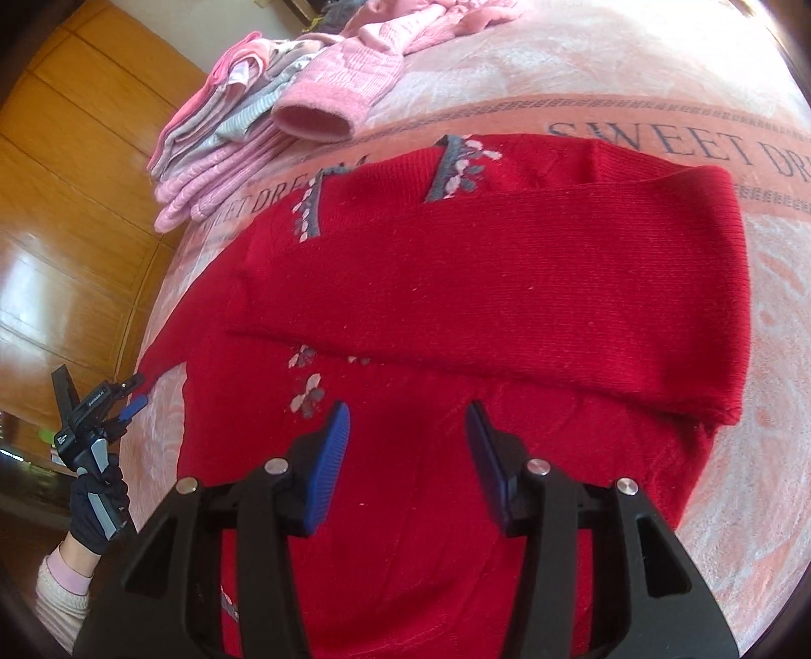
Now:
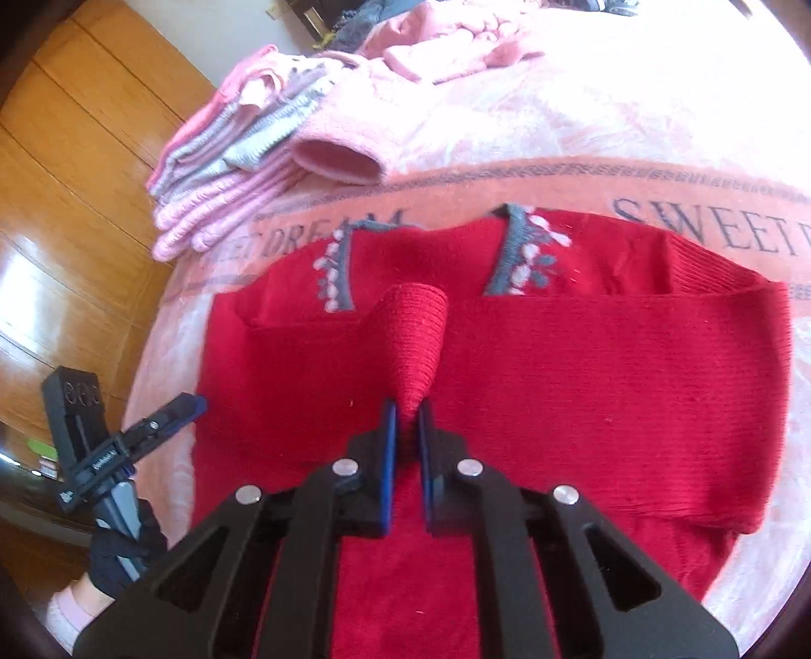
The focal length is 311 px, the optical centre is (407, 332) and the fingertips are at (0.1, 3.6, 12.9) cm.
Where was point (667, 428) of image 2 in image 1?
[598, 298]
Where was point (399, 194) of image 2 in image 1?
[365, 145]
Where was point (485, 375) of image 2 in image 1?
[416, 263]
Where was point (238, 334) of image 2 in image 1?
[228, 277]
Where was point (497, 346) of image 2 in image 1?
[426, 239]
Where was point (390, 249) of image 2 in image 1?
[351, 184]
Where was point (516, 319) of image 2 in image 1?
[443, 215]
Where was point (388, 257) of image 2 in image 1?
[349, 190]
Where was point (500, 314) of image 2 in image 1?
[430, 213]
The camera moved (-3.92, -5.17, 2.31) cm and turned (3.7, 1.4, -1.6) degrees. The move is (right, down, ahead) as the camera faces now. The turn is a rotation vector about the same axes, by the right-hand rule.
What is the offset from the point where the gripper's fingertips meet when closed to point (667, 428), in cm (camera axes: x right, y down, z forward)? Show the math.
Same point in image 1: (598, 298)
Lens distortion: too large to triangulate
Estimated depth ≈ 10.7 cm
Right of the camera ≈ 12.7 cm
Down from the camera ≈ 4.7 cm
From the fingertips = (right, down, depth) - fingertips = (12.7, 4.7, 10.7) - (0.1, 3.6, 12.9) = (12.6, 1.1, -2.2) cm
Is that point where the fingertips would close? no
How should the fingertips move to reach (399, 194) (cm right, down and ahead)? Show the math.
Same point in image 1: (365, 145)
Lens distortion: too large to triangulate
Estimated depth ≈ 27.5 cm
Right of the camera ≈ -0.8 cm
Down from the camera ≈ -13.0 cm
From the fingertips = (right, down, depth) - fingertips = (-0.8, -13.0, 27.5) - (0.1, 3.6, 12.9) = (-0.9, -16.6, 14.6) cm
Is that point where the fingertips would close? no
